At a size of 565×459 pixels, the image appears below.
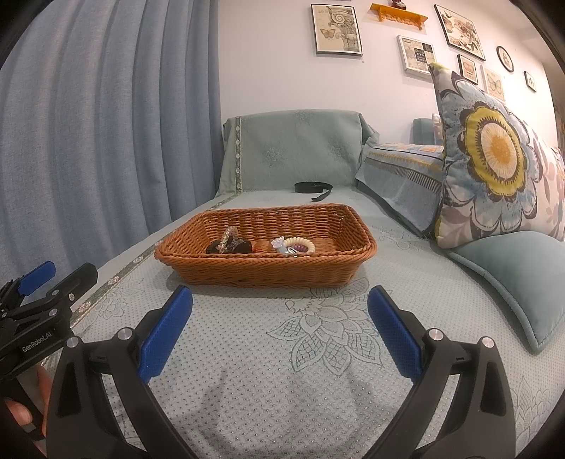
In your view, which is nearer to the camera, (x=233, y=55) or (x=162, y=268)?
(x=162, y=268)

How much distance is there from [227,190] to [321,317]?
3.421 ft

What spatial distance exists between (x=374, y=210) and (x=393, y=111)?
36.91 inches

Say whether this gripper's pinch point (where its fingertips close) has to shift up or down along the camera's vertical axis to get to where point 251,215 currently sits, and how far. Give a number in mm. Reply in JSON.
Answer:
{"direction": "up", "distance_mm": 62}

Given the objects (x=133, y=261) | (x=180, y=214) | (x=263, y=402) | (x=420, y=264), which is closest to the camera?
(x=263, y=402)

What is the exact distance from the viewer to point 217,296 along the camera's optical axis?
267 millimetres

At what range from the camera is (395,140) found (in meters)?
1.18

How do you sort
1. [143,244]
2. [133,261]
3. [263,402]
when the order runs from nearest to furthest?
[263,402]
[133,261]
[143,244]

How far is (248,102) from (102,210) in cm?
108.9

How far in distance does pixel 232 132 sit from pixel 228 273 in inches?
42.97

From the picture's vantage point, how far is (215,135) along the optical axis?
1.22m

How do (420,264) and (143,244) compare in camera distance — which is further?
(143,244)

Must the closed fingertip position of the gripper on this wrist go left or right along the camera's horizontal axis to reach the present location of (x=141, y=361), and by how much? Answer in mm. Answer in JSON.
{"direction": "left", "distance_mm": 49}

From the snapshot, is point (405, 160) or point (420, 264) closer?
point (420, 264)

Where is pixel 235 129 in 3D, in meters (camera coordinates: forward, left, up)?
(1.140, 0.268, 0.572)

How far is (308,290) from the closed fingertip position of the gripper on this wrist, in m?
0.15

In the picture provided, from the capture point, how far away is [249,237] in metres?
0.41

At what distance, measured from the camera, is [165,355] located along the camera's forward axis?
6.9 centimetres

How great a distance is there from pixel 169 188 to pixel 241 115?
73.2 centimetres

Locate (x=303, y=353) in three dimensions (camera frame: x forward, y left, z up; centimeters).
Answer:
(17.5, -2.0, -11.4)

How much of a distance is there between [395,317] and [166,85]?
39.54 inches

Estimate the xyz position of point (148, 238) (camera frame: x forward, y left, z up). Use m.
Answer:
(0.569, 0.401, -0.027)

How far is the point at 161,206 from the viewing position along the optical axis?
73.7 centimetres

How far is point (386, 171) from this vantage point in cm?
72.8

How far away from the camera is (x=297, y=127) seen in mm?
1086

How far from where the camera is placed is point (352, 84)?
1.09 meters

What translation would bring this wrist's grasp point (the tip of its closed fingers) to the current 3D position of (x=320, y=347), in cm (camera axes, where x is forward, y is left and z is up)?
(5.1, -3.5, -7.4)
